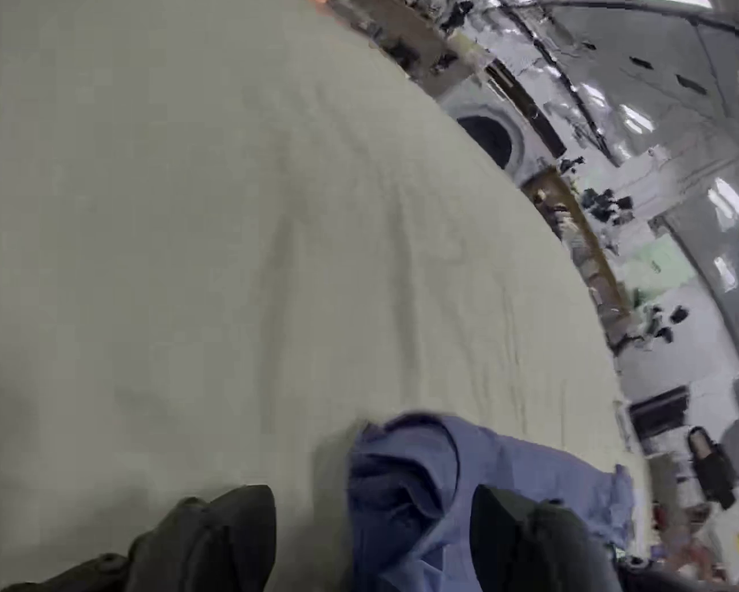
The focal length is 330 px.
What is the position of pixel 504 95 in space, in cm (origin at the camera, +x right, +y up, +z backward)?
(56.7, 88.0, -117.3)

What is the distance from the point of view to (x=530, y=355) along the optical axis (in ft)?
1.158

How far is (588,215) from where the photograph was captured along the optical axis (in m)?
3.835

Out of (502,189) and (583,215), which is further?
(583,215)

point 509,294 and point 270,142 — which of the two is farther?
point 509,294

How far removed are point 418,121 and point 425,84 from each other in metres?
1.154

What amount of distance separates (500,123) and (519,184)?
34.1 centimetres

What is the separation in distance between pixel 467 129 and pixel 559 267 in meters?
0.854

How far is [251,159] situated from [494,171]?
791 mm

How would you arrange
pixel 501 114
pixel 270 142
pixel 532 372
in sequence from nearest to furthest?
pixel 270 142, pixel 532 372, pixel 501 114

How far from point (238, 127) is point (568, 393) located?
51.6cm

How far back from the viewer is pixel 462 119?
1.312 m

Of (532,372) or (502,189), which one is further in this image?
(502,189)

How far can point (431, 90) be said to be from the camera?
1.317m

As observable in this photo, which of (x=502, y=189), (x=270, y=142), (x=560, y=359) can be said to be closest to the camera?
(x=270, y=142)

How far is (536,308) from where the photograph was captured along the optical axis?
45.5 cm

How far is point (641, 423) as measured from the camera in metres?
4.539

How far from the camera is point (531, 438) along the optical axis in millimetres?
272

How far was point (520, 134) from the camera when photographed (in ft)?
4.240

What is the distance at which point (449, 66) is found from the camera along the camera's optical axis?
1.231m

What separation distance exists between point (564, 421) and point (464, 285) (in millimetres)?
248

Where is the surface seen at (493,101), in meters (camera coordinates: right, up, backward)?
(0.523, 0.858, -1.204)

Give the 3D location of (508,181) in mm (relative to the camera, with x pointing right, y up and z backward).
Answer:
(423, 361, -919)
